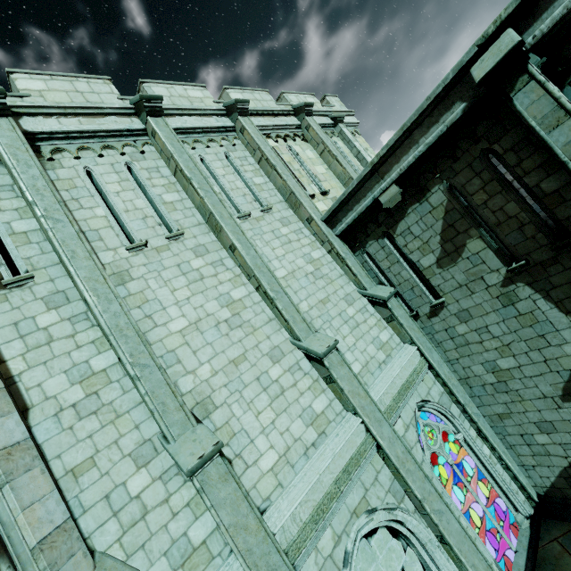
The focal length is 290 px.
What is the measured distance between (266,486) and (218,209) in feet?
20.8

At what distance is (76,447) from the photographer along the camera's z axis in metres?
4.45

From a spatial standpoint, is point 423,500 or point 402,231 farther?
point 402,231

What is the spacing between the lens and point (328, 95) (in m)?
15.2

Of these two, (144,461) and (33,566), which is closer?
(33,566)

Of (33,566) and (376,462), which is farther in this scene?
(376,462)

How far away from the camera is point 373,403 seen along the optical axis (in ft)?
21.9

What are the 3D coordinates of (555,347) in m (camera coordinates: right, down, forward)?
(6.18, 1.42, 6.54)

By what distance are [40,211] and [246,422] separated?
569cm

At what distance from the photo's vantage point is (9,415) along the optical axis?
4.02 meters

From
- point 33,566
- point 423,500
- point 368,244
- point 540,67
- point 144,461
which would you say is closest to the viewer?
point 33,566

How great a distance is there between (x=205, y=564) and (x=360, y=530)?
302 cm

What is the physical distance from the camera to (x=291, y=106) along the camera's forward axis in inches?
503

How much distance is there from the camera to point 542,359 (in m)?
6.80

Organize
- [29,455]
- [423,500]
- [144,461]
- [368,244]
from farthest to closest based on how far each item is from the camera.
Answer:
1. [368,244]
2. [423,500]
3. [144,461]
4. [29,455]

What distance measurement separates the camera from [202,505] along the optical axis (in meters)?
4.73

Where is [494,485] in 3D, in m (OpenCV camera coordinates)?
(5.78, 5.54, 7.89)

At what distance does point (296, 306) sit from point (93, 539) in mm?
5368

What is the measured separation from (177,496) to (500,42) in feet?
31.5

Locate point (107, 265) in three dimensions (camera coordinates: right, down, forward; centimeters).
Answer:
(-383, -43, 614)

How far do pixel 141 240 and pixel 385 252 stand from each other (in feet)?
22.1

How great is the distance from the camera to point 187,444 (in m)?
4.71

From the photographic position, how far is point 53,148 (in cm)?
672
